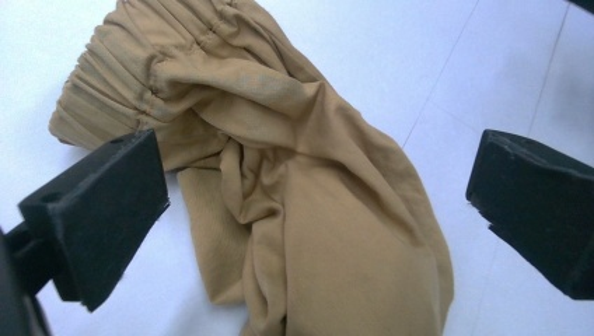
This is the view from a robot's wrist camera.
What's the camera depth reading for point [317, 102], in mm? Number only.
Answer: 167
Let me know the depth of point [390, 133]. Give it in mm. Number only.
Answer: 235
Estimate the distance from the camera to point [510, 275]. Give it in mm. Number only.
Answer: 211
Find the distance between point [357, 307] and the camera. Give it in mm. Number only.
Answer: 121
Compute the depth of point [153, 94] in camera coordinates. Give it in mm. Number only.
Answer: 142
Who's farther from the camera here, point [391, 73] or point [472, 290]?
Answer: point [391, 73]
What's the straight distance from point [153, 94] over to point [390, 133], in mm? Number only.
Answer: 168
How far off is point [391, 73] from point [472, 290], in mm? Number only.
Answer: 176
